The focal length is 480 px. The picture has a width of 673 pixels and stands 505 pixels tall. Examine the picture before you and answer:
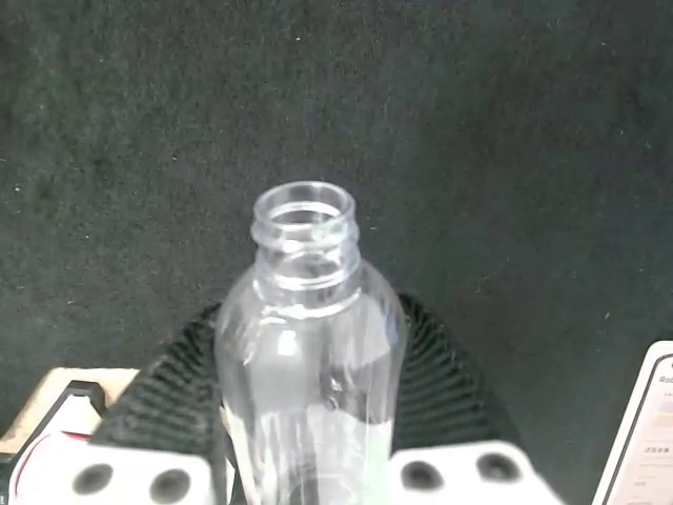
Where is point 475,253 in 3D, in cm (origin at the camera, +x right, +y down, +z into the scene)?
(6.9, 0.2, 22.7)

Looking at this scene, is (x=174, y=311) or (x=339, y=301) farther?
(x=174, y=311)

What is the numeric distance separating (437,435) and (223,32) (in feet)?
0.562

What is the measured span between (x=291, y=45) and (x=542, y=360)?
0.642 ft

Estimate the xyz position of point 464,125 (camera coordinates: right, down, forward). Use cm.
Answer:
(5.8, -5.3, 20.7)

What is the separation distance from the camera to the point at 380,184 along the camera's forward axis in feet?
0.703

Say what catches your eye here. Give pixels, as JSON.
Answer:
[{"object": "clear bottle", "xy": [306, 264]}]

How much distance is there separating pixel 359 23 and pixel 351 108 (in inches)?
1.29

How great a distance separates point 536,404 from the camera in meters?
0.258

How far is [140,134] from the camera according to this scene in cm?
20.3

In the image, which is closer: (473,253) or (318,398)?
(318,398)

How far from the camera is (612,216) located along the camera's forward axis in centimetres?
22.2

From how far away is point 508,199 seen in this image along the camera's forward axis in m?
0.218

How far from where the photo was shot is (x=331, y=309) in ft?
0.352

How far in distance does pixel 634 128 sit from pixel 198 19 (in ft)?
0.623

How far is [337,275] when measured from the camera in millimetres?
106

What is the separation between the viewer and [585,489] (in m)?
0.279
